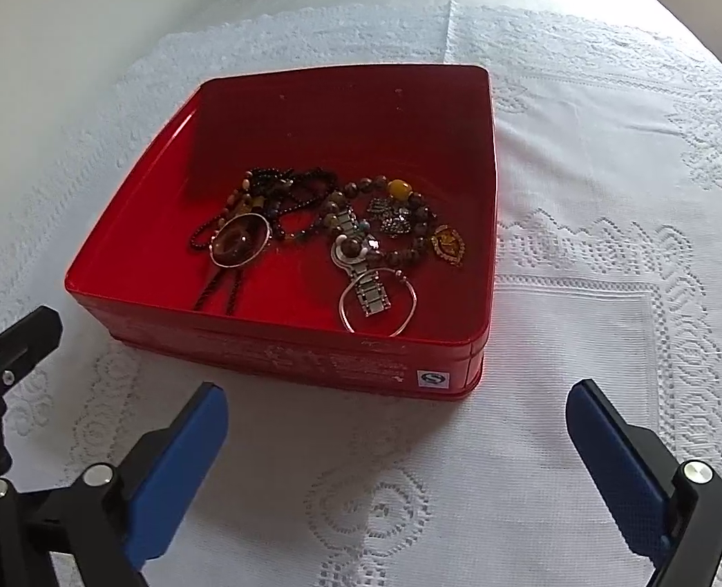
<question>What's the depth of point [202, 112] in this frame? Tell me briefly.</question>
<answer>Point [202, 112] appears at a camera distance of 33.0 cm.</answer>
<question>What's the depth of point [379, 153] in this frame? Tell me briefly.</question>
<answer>Point [379, 153] appears at a camera distance of 33.3 cm.</answer>
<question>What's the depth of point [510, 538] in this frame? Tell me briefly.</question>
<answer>Point [510, 538] appears at a camera distance of 17.0 cm.</answer>
